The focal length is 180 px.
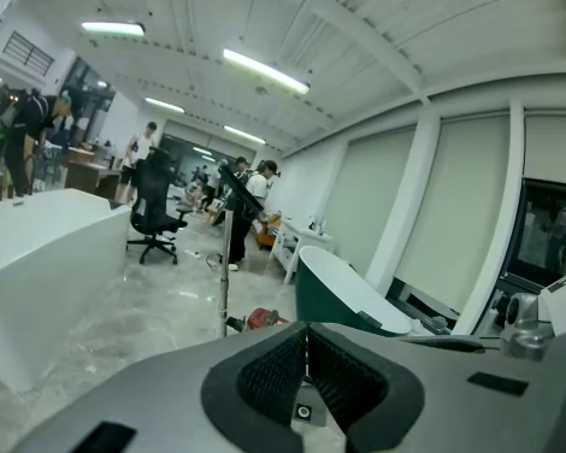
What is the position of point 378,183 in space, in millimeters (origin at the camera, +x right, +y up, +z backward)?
(1273, 588, -2211)

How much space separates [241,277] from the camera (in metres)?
2.21

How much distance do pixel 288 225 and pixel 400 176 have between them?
69.30 inches

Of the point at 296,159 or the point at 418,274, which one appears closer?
the point at 418,274

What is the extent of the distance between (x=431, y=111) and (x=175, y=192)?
6.57 meters

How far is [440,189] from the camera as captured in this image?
4.538 ft

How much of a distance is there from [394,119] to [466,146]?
1.09 meters

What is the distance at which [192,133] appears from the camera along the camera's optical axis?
15.911 feet

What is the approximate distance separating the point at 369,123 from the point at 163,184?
2930 millimetres

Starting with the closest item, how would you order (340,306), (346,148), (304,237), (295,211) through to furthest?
(340,306) < (304,237) < (346,148) < (295,211)

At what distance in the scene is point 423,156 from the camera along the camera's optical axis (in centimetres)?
146.3

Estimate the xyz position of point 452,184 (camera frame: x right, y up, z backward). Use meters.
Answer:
(1.573, 0.412, -1.272)

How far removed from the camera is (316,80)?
222.0 centimetres

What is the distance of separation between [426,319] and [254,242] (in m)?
3.41

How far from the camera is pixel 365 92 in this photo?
2.06 metres

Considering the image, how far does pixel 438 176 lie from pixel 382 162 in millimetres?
931

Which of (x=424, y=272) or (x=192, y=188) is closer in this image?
(x=424, y=272)

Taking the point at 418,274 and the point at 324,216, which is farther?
the point at 324,216

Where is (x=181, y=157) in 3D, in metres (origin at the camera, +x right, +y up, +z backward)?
(-3.056, 2.054, -5.003)

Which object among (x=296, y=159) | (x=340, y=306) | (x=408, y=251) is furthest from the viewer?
(x=296, y=159)

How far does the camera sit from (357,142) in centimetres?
291.5

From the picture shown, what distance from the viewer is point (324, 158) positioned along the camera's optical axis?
11.600 ft

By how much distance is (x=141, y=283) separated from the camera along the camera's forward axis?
136.4 centimetres
